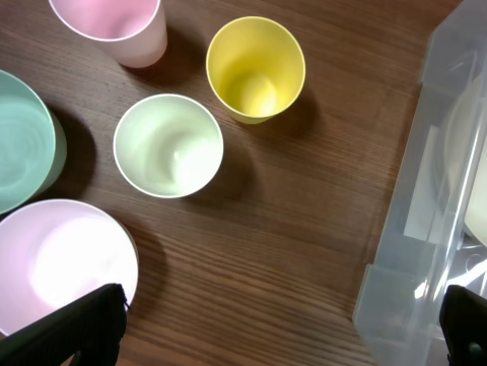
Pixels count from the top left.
Vertical direction in the photo, the pale green cup at (13, 141) to the yellow cup at (255, 57): up.
Relative to the pink cup at (121, 23), the pale green cup at (13, 141) is on the left in the image.
compared to the yellow cup at (255, 57), the pale green cup at (13, 141) is more to the left in this shot.
compared to the yellow cup at (255, 57), the pink bowl at (58, 250) is more to the left in this shot.
Vertical direction of the pink bowl at (58, 250) from the pink cup at (121, 23) in the frame: down
